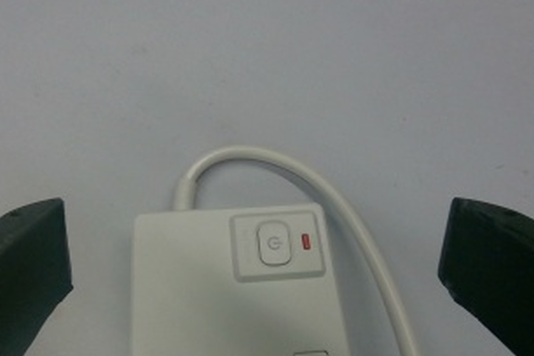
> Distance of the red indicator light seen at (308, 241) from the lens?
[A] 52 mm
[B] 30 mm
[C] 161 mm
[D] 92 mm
C
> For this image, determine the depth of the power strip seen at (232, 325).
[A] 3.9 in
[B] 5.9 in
B
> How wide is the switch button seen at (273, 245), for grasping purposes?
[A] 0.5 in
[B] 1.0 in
A
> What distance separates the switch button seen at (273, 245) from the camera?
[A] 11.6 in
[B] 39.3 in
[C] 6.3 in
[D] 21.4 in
C
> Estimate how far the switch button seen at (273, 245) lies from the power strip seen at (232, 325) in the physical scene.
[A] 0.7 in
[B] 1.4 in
B
